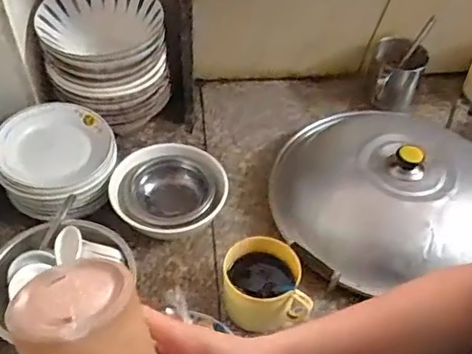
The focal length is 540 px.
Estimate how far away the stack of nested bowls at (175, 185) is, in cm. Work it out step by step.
Endpoints: (107, 191), (228, 191)
True span ≈ 18.3 cm
Span in pixels = 228 − 107 = 121 px
Depth = focal length × true span / span in pixels = 540 × 18.3 / 121 = 81.7 cm
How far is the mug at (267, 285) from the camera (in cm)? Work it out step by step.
Endpoints: (264, 235), (264, 335)
True span ≈ 13.4 cm
Span in pixels = 335 − 235 = 100 px
Depth = focal length × true span / span in pixels = 540 × 13.4 / 100 = 72.4 cm
